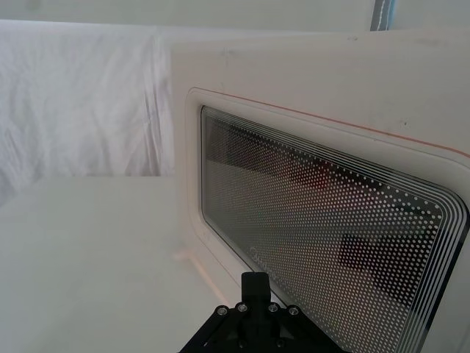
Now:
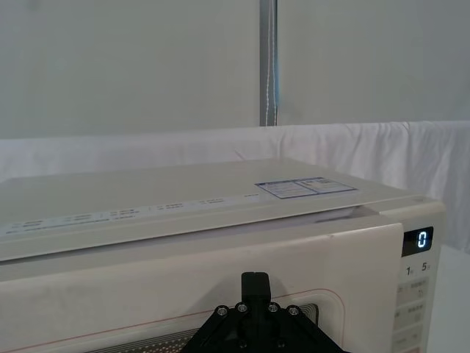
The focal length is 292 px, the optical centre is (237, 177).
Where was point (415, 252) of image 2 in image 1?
out of view
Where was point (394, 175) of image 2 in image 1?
out of view
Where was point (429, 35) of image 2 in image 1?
out of view
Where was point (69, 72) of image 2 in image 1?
out of view
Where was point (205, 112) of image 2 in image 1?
[319, 28]
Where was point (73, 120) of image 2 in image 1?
[210, 27]
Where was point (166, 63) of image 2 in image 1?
out of view
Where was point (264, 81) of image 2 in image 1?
out of view
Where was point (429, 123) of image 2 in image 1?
out of view
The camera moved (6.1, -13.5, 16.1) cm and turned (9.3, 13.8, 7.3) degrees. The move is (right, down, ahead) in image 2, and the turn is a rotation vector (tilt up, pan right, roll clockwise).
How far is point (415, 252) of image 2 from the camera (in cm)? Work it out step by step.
In image 1: out of view, so can't triangulate
Estimated depth ≈ 26.2 cm
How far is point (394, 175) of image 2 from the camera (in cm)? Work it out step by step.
In image 1: out of view, so can't triangulate
Estimated depth ≈ 72.4 cm
